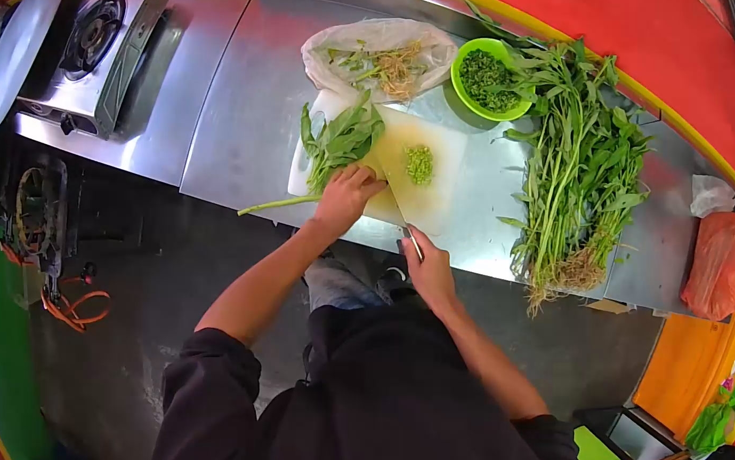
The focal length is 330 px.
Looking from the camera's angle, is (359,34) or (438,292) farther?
(359,34)

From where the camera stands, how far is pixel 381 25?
539mm

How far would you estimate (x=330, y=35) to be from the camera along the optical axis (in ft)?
1.77

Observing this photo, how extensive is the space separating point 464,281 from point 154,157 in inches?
52.85

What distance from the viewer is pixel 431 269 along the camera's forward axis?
50.5 cm

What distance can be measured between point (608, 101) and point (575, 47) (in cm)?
23.1

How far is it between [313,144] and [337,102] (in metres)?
0.09

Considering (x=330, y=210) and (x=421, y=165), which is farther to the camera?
(x=421, y=165)

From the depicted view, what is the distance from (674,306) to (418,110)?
99.5cm

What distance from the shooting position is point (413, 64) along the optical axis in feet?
1.88

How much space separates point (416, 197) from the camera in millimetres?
598

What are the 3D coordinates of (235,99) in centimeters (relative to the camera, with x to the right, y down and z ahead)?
(-26.9, -25.3, 57.6)

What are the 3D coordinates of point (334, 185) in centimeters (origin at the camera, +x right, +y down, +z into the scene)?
(-5.4, -7.3, 53.1)

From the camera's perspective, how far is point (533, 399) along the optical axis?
0.35 metres

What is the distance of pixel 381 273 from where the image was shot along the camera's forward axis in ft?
4.59

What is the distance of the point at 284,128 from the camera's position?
58.4 cm

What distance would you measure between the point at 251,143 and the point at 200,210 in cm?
80.4

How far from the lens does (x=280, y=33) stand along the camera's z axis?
0.58m

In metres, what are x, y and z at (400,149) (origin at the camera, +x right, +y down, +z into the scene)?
(0.058, -0.147, 0.586)

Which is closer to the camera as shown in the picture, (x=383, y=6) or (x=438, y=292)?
(x=438, y=292)

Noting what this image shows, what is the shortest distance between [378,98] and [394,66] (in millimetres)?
73
